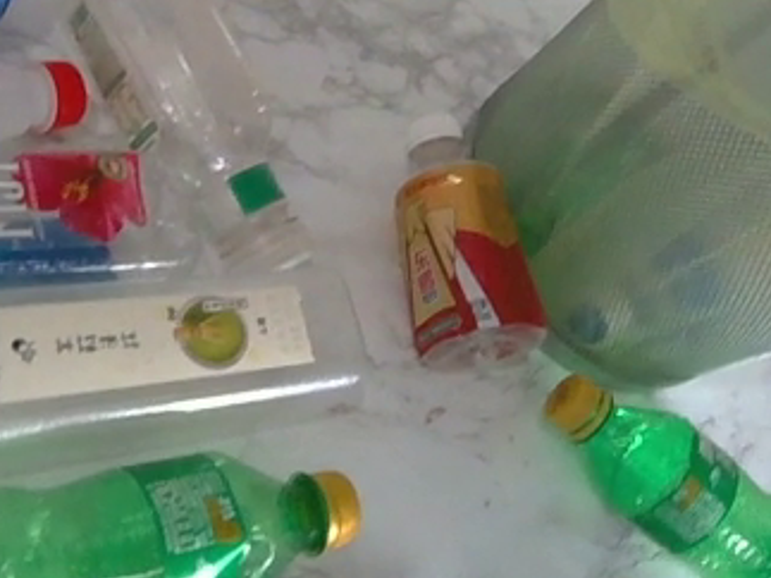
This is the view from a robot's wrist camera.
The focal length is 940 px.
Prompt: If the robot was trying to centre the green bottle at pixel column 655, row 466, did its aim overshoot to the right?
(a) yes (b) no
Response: b

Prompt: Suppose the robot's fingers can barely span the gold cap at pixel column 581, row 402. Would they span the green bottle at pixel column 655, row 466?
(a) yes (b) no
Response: b

